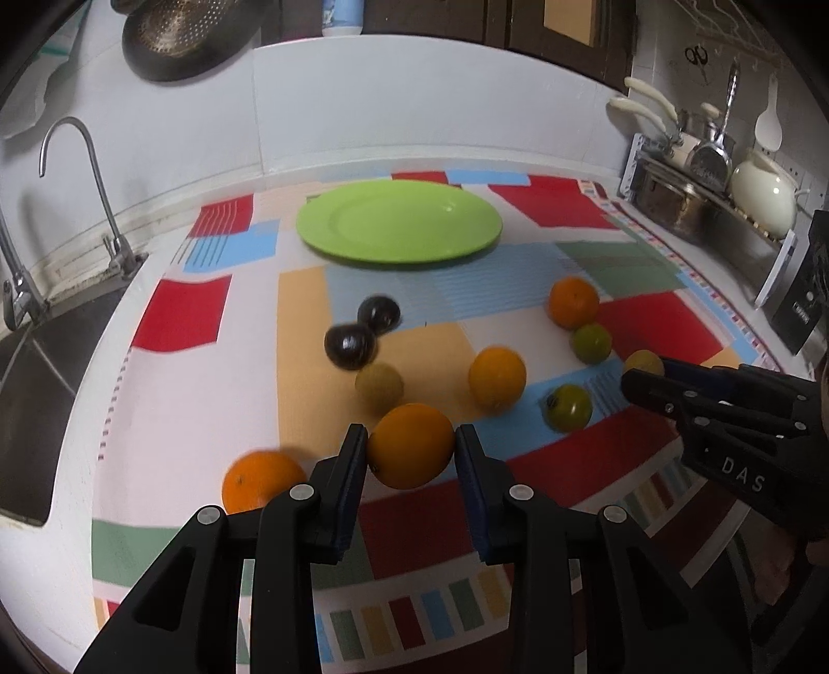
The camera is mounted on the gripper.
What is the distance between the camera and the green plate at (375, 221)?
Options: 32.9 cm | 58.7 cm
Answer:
32.9 cm
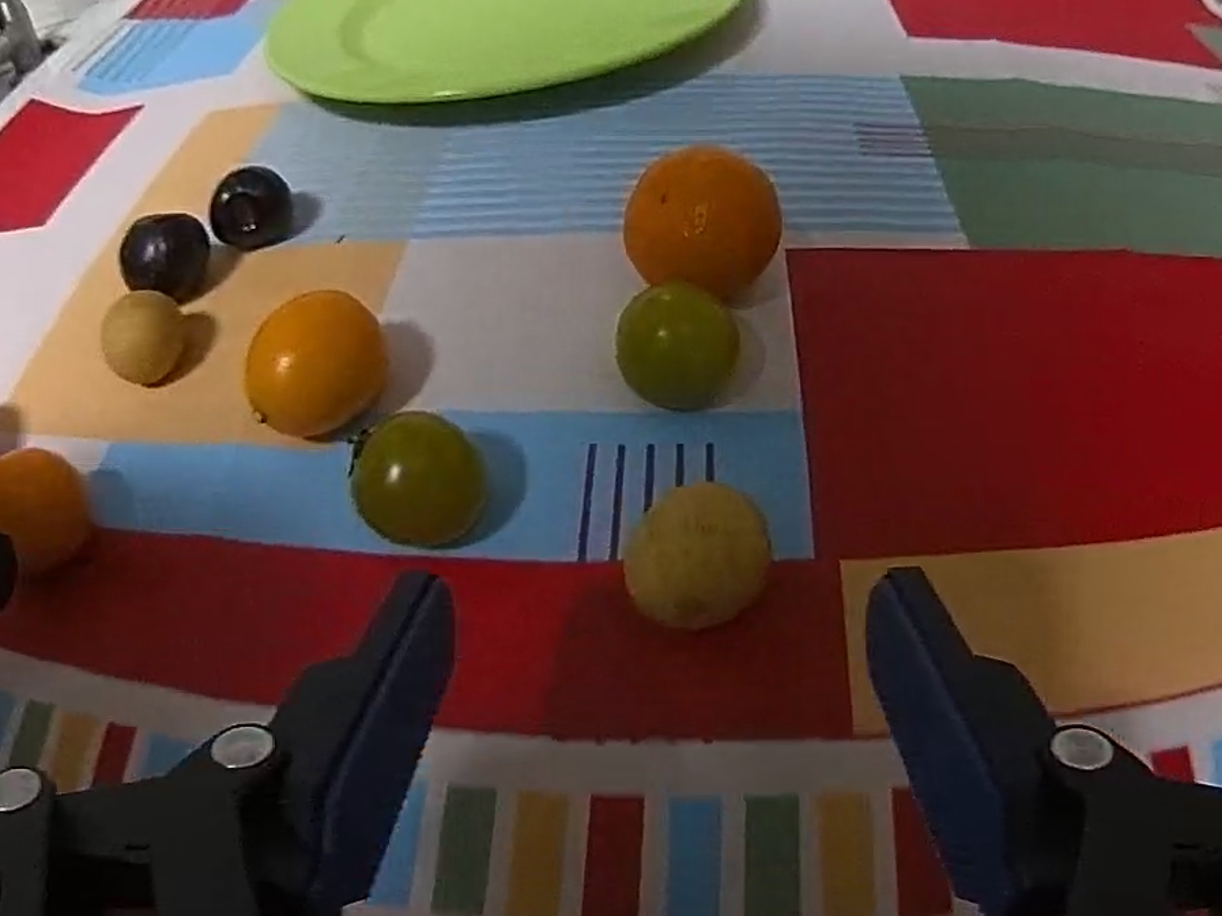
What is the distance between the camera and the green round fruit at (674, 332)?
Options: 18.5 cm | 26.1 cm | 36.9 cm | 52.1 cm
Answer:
18.5 cm
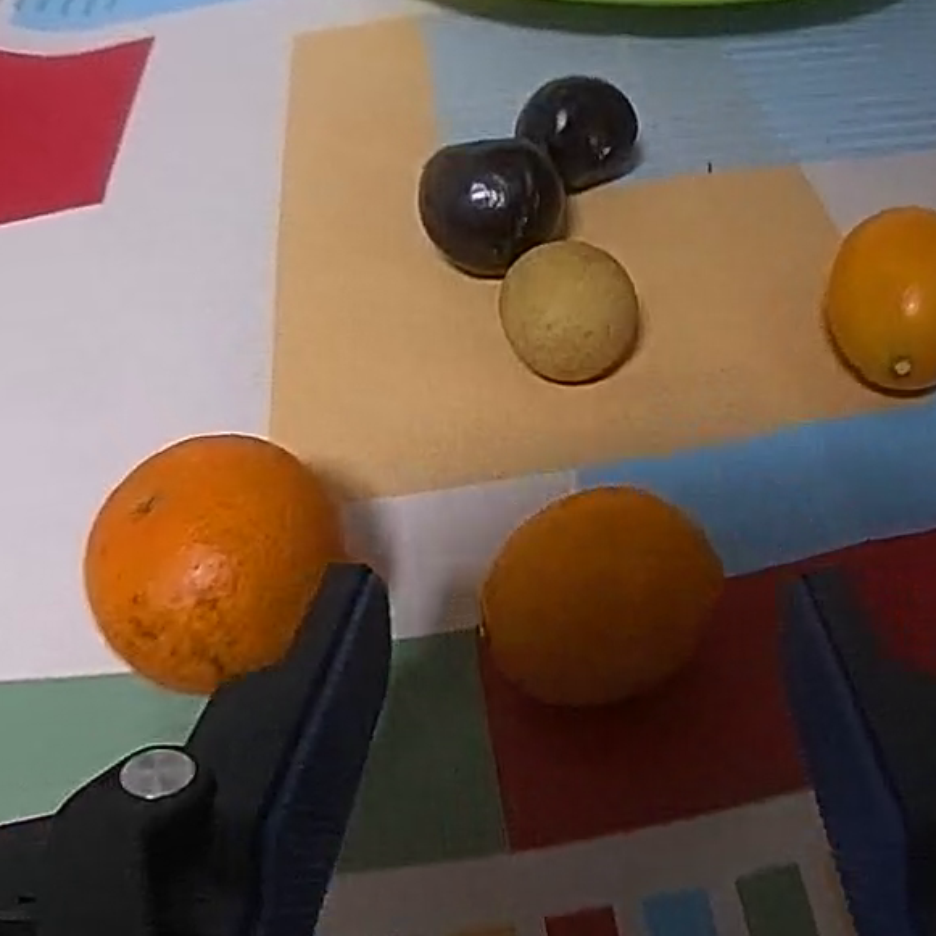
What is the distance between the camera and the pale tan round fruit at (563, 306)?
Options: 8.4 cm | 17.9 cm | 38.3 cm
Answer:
17.9 cm
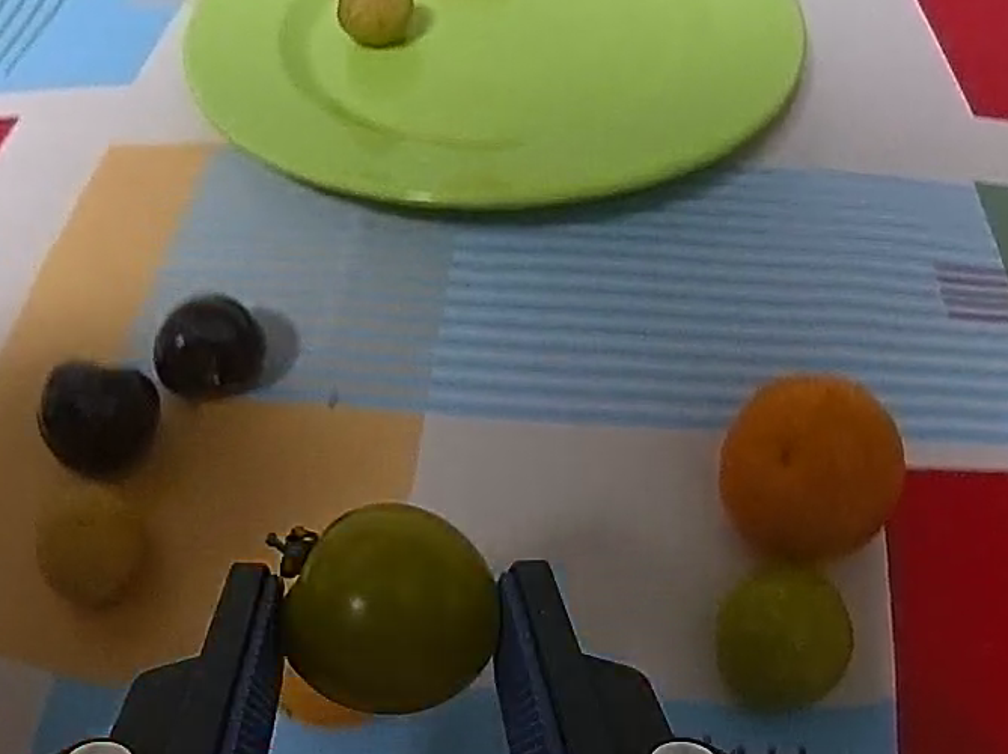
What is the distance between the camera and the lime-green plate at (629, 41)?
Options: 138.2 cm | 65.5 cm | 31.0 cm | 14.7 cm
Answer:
31.0 cm
